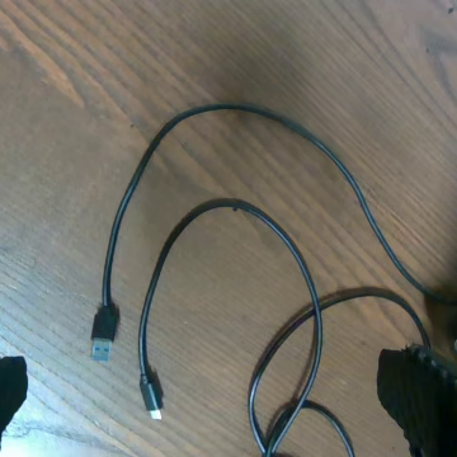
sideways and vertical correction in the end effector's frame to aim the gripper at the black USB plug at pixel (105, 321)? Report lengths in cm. left by 6.7 cm, down by 11.1 cm
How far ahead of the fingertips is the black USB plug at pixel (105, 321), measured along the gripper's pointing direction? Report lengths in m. approximately 0.157 m
